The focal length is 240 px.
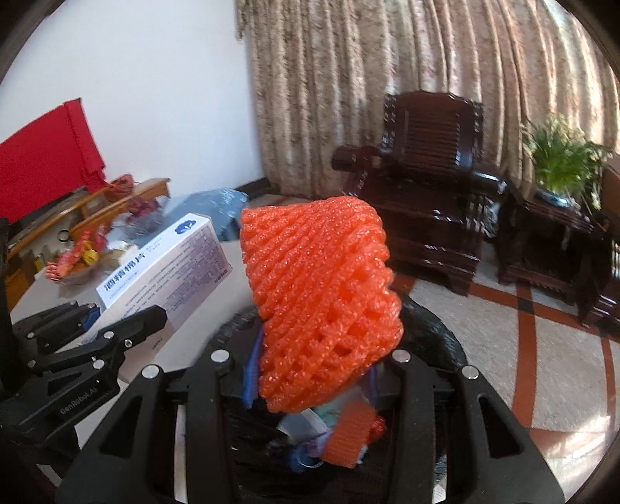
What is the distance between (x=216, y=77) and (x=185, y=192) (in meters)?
1.222

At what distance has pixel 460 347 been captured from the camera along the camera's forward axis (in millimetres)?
232

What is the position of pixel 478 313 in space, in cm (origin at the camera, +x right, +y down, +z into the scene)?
(76.1, 26.9, 85.9)

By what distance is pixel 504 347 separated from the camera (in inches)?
26.37

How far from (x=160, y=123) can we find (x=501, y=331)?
2.687 meters

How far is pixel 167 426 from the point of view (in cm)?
4.8

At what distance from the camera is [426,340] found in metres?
0.268

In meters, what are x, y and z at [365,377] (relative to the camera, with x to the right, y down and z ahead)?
(0.020, 0.046, 0.078)

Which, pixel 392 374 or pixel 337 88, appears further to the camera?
pixel 337 88

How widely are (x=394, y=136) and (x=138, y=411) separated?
171.3 cm

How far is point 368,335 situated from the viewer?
0.078 m

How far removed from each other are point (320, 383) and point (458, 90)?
181.0 cm

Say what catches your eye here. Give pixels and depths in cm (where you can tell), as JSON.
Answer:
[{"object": "orange foam fruit net", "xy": [322, 295]}, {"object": "potted plant", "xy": [562, 163]}, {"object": "box", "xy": [163, 268], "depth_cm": 14.0}, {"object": "snack bowl", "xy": [74, 264]}]

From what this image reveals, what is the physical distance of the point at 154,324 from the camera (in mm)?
125

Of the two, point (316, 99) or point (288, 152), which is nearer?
point (316, 99)

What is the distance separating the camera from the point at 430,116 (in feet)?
4.030

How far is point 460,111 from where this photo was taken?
1081 mm

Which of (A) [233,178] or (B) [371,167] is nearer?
(B) [371,167]
